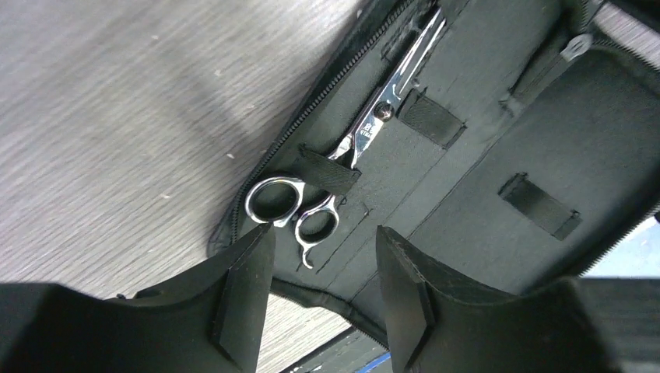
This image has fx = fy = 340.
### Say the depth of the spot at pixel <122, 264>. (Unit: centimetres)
16.2 cm

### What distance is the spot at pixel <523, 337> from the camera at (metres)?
0.042 m

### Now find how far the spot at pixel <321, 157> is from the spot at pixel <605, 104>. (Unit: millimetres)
158 mm

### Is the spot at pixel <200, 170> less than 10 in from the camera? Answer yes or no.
Yes

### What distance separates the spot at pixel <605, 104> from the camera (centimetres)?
17.9 cm

